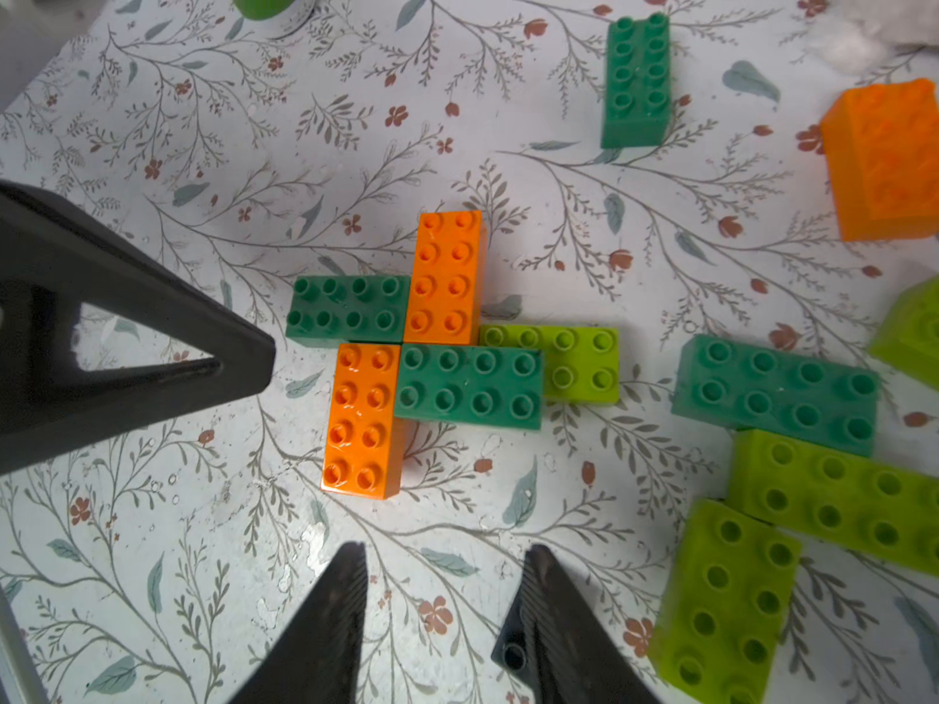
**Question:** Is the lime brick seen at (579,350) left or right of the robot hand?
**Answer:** right

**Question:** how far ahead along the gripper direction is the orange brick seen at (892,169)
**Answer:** about 12.1 cm

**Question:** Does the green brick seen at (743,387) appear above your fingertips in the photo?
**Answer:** yes

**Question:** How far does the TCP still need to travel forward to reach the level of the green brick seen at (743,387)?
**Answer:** about 7.6 cm

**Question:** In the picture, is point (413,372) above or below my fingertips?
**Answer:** above

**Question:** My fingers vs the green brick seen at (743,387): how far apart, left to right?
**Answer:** 12.2 cm right

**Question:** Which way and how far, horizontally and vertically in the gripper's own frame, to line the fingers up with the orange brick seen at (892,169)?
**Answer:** 19.2 cm right, then 7.5 cm up

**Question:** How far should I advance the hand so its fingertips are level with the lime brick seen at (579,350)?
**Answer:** about 9.8 cm

